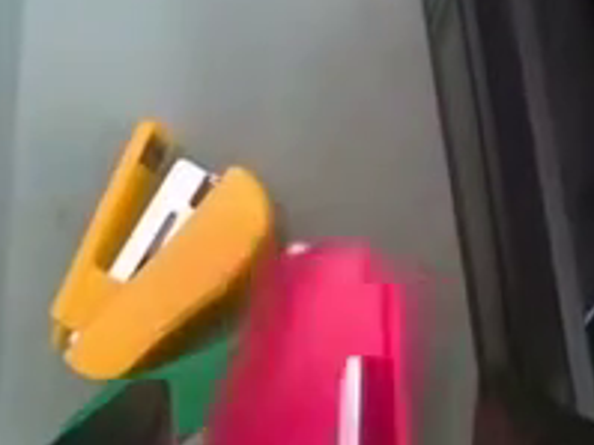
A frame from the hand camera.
Give me the range from the camera to the pink staple remover @ (323,428).
A) 72 mm B) 40 mm C) 128 mm D) 228 mm
C) 128 mm
I want to know how far point (34,333) is from the camera.
A) 108 mm B) 165 mm
B) 165 mm
Along the optical axis, what's the offset from point (380,413) to point (76,392)?
A) 14 mm B) 28 mm
B) 28 mm
I need to know if point (317,109) is closer than 400 mm to the camera.
A) No B) Yes
B) Yes
Quick one: depth of point (61,100)?
A) 168 mm B) 580 mm C) 312 mm
A) 168 mm
Point (380,413) and the pink staple remover @ (323,428): distance (millimeters)?
10 mm.
Give me the depth of point (129,43).
A) 89 mm B) 168 mm
B) 168 mm
